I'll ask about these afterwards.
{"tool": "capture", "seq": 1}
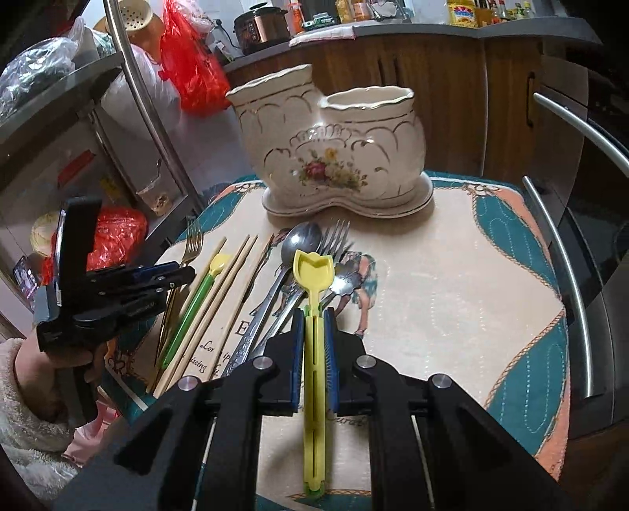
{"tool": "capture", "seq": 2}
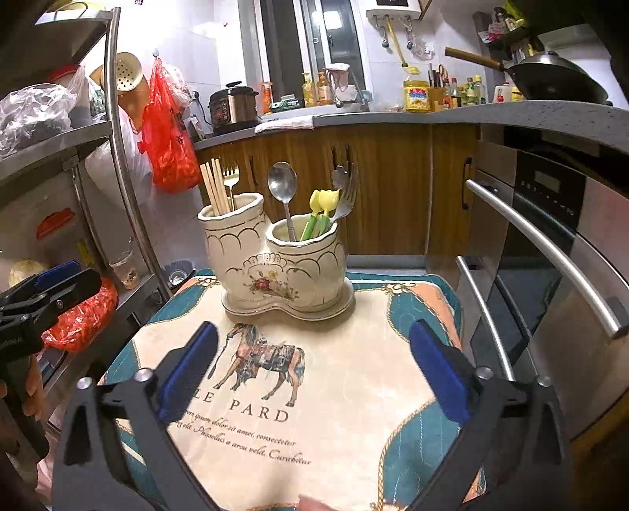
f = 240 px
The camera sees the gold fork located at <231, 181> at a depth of 0.306 meters.
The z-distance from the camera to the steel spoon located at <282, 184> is 0.286 meters.
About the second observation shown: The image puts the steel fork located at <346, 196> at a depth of 0.265 meters.
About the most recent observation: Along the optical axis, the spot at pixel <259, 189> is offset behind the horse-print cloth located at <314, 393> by 0.944 meters.
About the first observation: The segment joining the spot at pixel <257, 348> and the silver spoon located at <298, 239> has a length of 0.102 meters.
